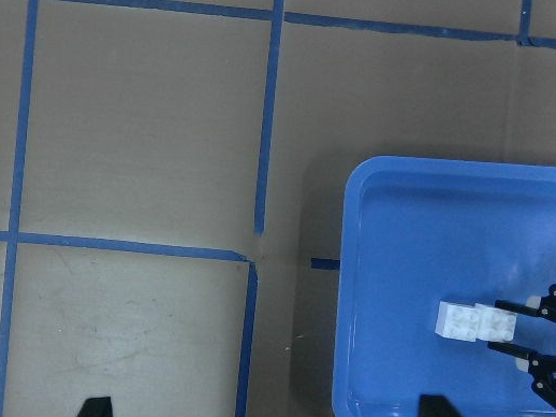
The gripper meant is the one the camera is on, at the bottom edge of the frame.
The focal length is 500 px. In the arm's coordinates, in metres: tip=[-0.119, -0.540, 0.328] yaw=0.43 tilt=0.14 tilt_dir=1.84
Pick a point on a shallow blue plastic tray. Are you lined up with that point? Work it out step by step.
Shallow blue plastic tray: pixel (461, 231)
Where the gripper would land: (237, 289)
Error right in the picture: about 0.224 m
Error up in the picture: about 0.052 m
Picture right, in the arm's axes = (cos(yaw), sin(yaw)) = (cos(0.43), sin(0.43)) = (0.909, 0.417)
Picture up, in the arm's axes = (-sin(yaw), cos(yaw)) = (-0.417, 0.909)
Move = error right * picture right + error up * picture up = 0.224 * (0.909, 0.417) + 0.052 * (-0.417, 0.909) = (0.182, 0.141) m
Target = tip + move = (-0.119, -0.540) + (0.182, 0.141) = (0.063, -0.399) m
Distance to move = sqrt(0.182^2 + 0.141^2) = 0.230 m
Lined up (within 0.02 m)? 0.230 >= 0.02, so no
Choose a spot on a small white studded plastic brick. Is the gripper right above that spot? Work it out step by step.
Small white studded plastic brick: pixel (458, 319)
Where the gripper would land: (237, 289)
Error right in the picture: about 0.212 m
Error up in the picture: about -0.032 m
Picture right, in the arm's axes = (cos(yaw), sin(yaw)) = (cos(0.43), sin(0.43)) = (0.909, 0.417)
Picture up, in the arm's axes = (-sin(yaw), cos(yaw)) = (-0.417, 0.909)
Move = error right * picture right + error up * picture up = 0.212 * (0.909, 0.417) + (-0.032) * (-0.417, 0.909) = (0.206, 0.059) m
Target = tip + move = (-0.119, -0.540) + (0.206, 0.059) = (0.087, -0.481) m
Distance to move = sqrt(0.206^2 + 0.059^2) = 0.214 m
Lined up (within 0.02 m)? 0.214 >= 0.02, so no
